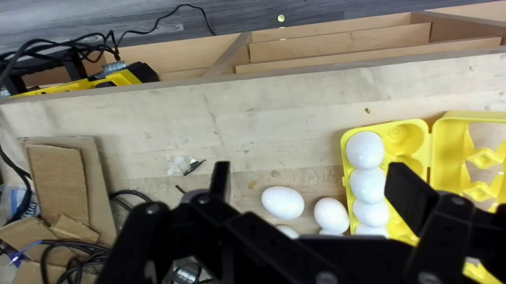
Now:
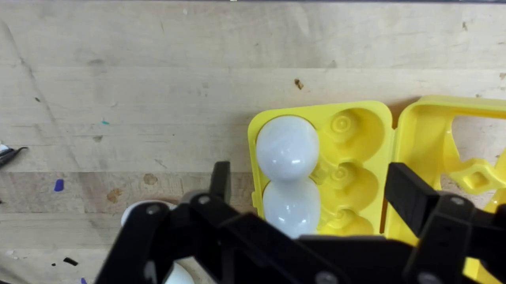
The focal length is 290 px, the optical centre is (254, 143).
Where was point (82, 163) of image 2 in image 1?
[235, 166]
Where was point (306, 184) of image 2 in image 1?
[376, 170]
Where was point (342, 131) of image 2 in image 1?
[396, 136]
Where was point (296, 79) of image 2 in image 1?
[366, 108]
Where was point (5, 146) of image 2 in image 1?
[194, 160]
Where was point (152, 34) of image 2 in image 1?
[282, 92]
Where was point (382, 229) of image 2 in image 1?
hidden
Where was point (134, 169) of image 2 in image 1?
[266, 168]
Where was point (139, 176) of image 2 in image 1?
[268, 172]
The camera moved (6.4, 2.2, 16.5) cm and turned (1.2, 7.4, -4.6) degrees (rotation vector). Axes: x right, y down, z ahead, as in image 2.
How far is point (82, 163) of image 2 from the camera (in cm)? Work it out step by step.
In image 1: (235, 166)
Lens distortion: small
Without the rotation = (235, 166) rotated by (-1.2, -7.4, 4.6) degrees = (195, 169)
Disparity in x = 195 − 82 = 113 px
Pixels from centre = 195 − 254 = -59 px
Depth = (focal length × move right − pixels from centre × move ahead) / disparity = (290 × 6.4 − (-59) × 16.5) / 113 = (1856 − (-973.5)) / 113 = 2829.5 / 113 = 25.0 cm
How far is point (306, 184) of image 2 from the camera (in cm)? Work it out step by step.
In image 1: (376, 170)
Lens distortion: small
Without the rotation = (376, 170) rotated by (-1.2, -7.4, 4.6) degrees = (332, 183)
Disparity in x = 332 − 306 = 26 px
Pixels from centre = 332 − 254 = 78 px
Depth = (focal length × move right − pixels from centre × move ahead) / disparity = (290 × 6.4 − 78 × 16.5) / 26 = (1856 − 1287) / 26 = 569 / 26 = 21.9 cm
